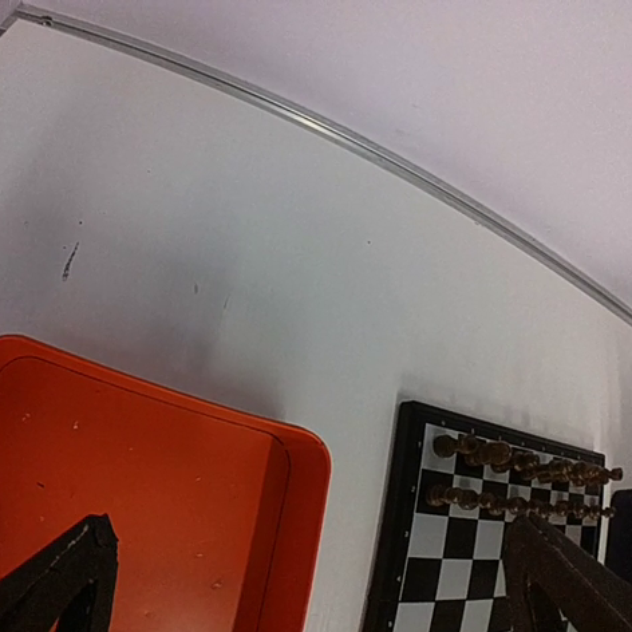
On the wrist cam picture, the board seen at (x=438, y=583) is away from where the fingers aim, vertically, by 20.3 centimeters down.
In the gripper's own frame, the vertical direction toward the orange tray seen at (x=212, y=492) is down.
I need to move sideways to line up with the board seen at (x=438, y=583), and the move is 9.0 centimeters to the right.
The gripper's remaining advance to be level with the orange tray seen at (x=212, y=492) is 11.7 centimeters.
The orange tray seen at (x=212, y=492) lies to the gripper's left.
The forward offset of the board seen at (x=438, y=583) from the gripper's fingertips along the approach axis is 10.7 centimeters.
